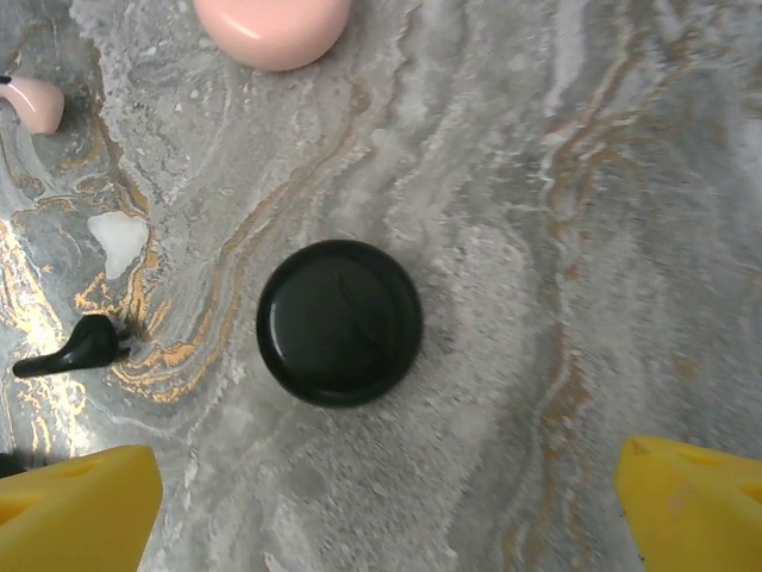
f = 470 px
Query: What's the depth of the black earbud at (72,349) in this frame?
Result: 13.3 cm
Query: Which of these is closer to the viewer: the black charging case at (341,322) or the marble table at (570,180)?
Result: the black charging case
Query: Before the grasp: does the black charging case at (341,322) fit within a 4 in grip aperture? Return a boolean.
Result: true
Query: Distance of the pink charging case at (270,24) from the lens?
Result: 13.8 cm
